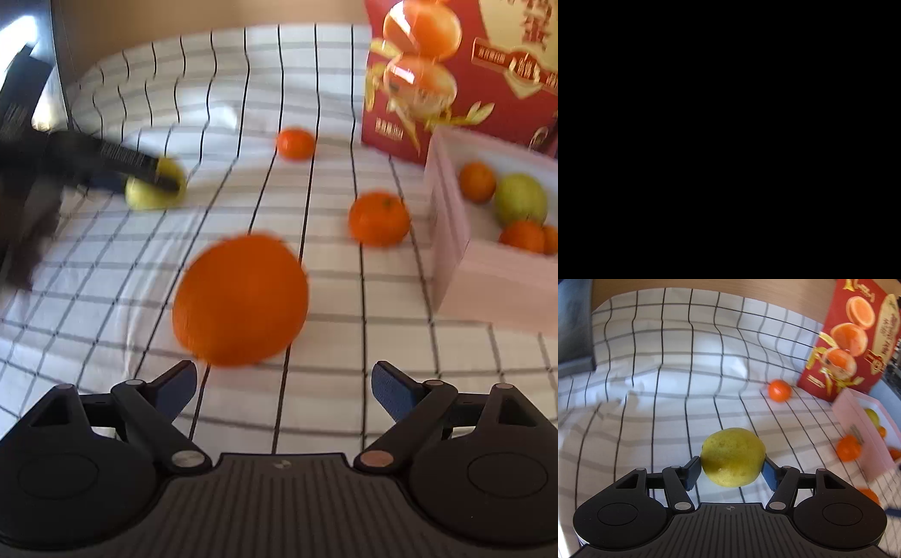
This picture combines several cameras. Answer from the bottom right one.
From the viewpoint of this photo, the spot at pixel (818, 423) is 10.8 in away.
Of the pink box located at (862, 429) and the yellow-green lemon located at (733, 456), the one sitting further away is the pink box.
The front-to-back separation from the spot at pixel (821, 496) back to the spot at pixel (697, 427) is 6.0 in.
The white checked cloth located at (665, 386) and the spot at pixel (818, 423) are 10.8 in apart.
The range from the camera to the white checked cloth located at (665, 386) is 8.3 in.
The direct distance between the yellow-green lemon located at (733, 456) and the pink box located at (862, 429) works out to 10.8 in.
